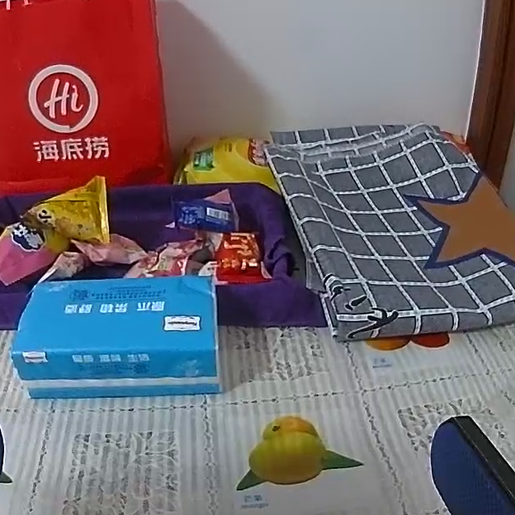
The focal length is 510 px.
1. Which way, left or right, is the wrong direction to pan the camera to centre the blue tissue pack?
Right
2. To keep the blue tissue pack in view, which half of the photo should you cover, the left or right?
Right
